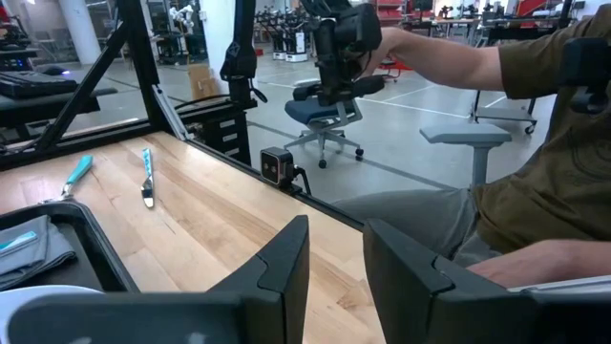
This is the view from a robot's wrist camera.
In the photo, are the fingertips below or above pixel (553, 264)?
above
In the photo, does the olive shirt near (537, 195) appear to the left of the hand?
nope
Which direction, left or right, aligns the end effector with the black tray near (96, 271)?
left
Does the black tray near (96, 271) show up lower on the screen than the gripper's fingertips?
yep
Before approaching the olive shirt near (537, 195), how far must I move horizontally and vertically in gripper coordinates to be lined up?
304mm right, then 115mm down
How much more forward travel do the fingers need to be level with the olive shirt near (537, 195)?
about 290mm
